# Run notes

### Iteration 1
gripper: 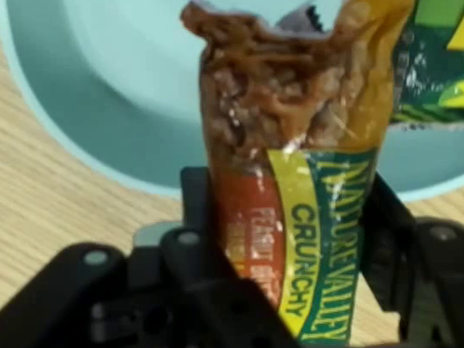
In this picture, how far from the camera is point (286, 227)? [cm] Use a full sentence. The distance from the camera to point (286, 227) comes out to 14.1 cm.
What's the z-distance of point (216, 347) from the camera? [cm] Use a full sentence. The camera sees point (216, 347) at a depth of 9.0 cm.
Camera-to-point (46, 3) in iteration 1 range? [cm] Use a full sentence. The camera sees point (46, 3) in iteration 1 at a depth of 19.9 cm.
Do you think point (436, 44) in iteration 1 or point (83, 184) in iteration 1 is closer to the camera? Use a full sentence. Out of point (436, 44) in iteration 1 and point (83, 184) in iteration 1, closest to the camera is point (436, 44) in iteration 1.

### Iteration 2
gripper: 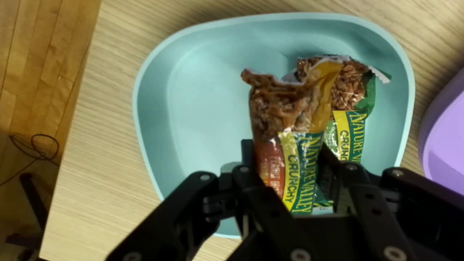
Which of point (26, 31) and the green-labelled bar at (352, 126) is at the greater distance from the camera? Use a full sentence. Of the pair point (26, 31) and the green-labelled bar at (352, 126), the one farther out is point (26, 31).
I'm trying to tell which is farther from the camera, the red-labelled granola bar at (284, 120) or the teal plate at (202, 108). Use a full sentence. Seen from the camera, of the red-labelled granola bar at (284, 120) and the teal plate at (202, 108) the further one is the teal plate.
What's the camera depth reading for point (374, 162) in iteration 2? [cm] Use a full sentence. Seen from the camera, point (374, 162) in iteration 2 lies at a depth of 20.8 cm.
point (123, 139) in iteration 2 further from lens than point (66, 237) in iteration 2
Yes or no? no
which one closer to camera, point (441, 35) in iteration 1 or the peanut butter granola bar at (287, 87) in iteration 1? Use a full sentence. Checking point (441, 35) in iteration 1 against the peanut butter granola bar at (287, 87) in iteration 1, the one with less depth is the peanut butter granola bar at (287, 87) in iteration 1.
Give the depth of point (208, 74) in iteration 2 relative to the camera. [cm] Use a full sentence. The depth of point (208, 74) in iteration 2 is 19.6 cm.
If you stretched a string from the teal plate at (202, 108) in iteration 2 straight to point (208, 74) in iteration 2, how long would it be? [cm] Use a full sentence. A string stretched from the teal plate at (202, 108) in iteration 2 to point (208, 74) in iteration 2 would measure 2.8 cm.
